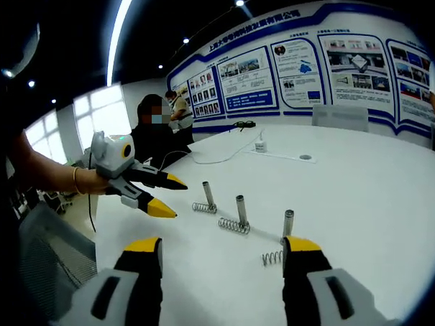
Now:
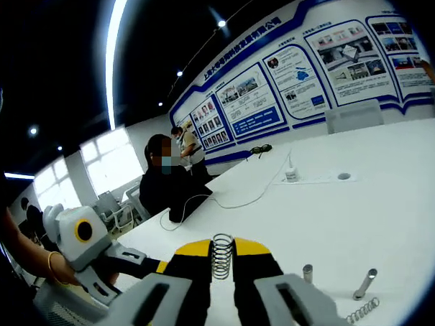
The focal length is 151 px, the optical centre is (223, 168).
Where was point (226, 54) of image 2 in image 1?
[236, 32]
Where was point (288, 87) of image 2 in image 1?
[288, 75]
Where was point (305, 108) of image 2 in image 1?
[300, 99]
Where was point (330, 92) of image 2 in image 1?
[328, 91]
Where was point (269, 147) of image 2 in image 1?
[253, 124]
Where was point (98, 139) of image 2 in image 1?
[93, 94]
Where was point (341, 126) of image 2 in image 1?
[327, 123]
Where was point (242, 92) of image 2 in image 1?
[243, 70]
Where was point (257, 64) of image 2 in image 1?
[263, 47]
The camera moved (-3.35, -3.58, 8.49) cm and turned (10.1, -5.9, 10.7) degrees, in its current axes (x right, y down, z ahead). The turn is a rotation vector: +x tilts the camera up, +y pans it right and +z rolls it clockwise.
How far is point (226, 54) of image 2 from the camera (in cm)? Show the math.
Match in image 1: (236, 32)
Lens distortion: too large to triangulate
Estimated depth ≈ 215.6 cm
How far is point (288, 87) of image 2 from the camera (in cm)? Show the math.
Match in image 1: (288, 75)
Lens distortion: too large to triangulate
Estimated depth ≈ 177.3 cm
